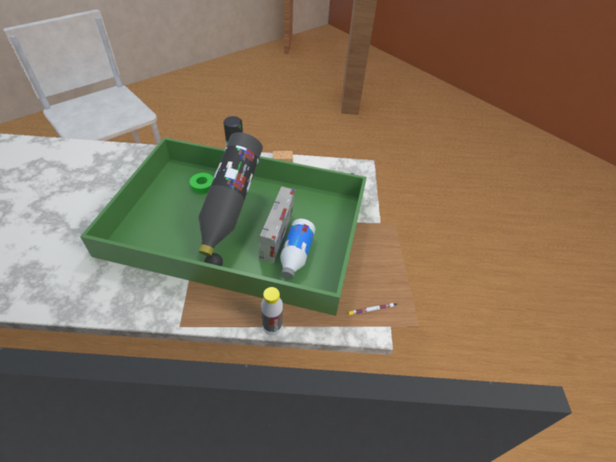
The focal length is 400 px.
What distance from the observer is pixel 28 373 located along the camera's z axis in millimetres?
300

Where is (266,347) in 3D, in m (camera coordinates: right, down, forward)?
(-0.182, 0.505, 1.725)

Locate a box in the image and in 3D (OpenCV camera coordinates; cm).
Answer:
[283,155], at (-7.4, -22.8, 121.2)

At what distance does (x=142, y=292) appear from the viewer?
0.900 meters

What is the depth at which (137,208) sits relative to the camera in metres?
1.068

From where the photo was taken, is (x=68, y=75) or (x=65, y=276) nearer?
(x=65, y=276)

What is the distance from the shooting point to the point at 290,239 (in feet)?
3.105

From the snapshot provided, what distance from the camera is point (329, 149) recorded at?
2.688 m

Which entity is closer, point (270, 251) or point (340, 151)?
point (270, 251)

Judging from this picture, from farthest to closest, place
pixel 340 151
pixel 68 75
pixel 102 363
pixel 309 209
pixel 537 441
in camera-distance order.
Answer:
pixel 340 151 > pixel 68 75 > pixel 537 441 > pixel 309 209 > pixel 102 363

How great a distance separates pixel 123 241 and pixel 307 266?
46.2cm

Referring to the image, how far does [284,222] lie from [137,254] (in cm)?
34.3

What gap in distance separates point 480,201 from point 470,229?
268mm

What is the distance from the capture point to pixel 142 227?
1.024 meters

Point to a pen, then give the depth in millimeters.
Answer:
(372, 309), 892 millimeters

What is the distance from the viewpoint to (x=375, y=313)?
0.893 meters

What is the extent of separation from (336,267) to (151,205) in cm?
52.7

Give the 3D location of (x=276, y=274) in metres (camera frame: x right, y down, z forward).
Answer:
(-0.074, 0.103, 0.947)

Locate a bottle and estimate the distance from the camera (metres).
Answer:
(296, 247), 0.927 metres

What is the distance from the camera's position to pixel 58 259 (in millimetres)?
947
